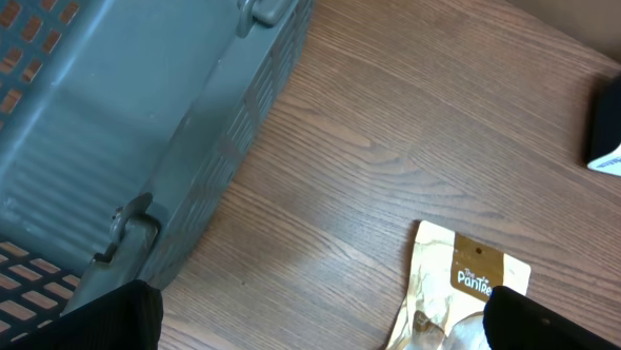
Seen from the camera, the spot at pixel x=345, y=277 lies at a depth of 0.40 m.
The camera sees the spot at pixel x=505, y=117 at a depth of 0.43 m.
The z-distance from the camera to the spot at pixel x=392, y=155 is 0.42 m.
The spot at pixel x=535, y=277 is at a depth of 0.41 m.
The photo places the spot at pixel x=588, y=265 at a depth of 0.41 m.
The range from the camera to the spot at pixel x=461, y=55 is 0.44 m.
